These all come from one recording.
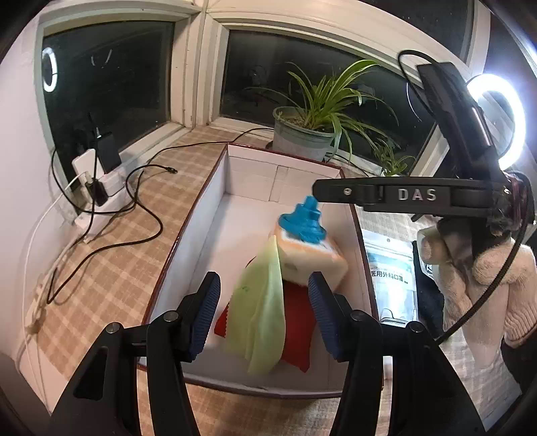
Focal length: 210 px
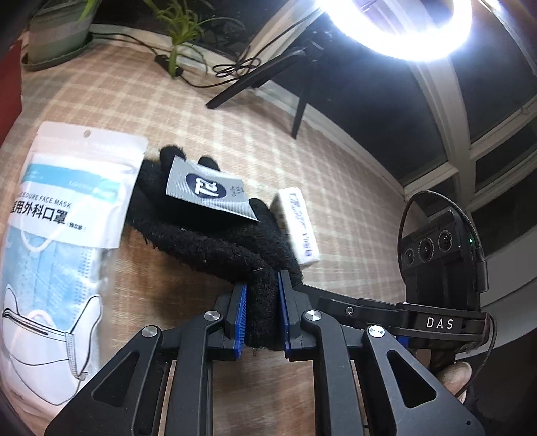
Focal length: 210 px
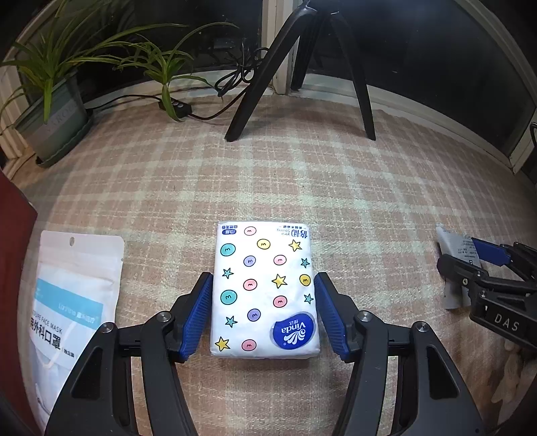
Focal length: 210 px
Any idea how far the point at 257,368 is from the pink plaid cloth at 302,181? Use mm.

144 mm.

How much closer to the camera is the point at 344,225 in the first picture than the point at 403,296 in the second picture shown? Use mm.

158 mm.

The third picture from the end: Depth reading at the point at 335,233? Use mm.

272 mm.

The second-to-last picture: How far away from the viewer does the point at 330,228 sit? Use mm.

305 mm.

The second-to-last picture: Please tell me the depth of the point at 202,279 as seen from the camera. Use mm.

161 mm.

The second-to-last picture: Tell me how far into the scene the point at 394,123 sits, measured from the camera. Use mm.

488 mm.

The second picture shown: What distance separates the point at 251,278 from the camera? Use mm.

113 mm.

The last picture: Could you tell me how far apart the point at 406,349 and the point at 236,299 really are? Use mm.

80 mm.

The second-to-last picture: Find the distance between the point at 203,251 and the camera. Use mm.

111 mm.

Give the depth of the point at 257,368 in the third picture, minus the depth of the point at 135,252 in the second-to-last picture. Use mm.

-39 mm.

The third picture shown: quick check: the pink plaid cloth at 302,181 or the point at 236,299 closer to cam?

The point at 236,299.

